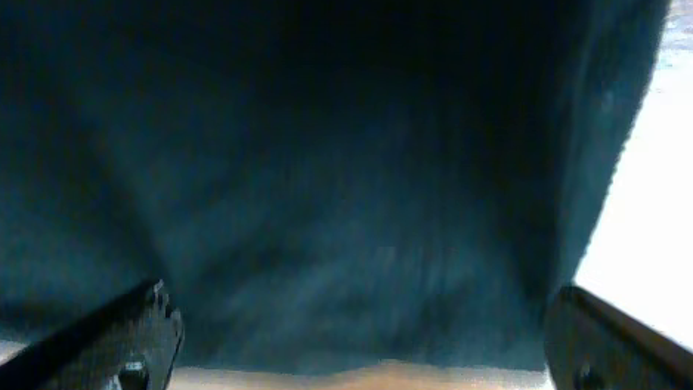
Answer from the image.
**Question:** What depth would a depth sensor at the camera report for the spot at pixel x=350, y=53?
**Answer:** approximately 7.6 centimetres

**Question:** From the camera, how far is the spot at pixel x=0, y=274?
**Answer:** approximately 11.8 centimetres

**Question:** Give an estimate of the distance between the spot at pixel x=241, y=110 and the spot at pixel x=0, y=274.
**Answer:** approximately 8.1 centimetres

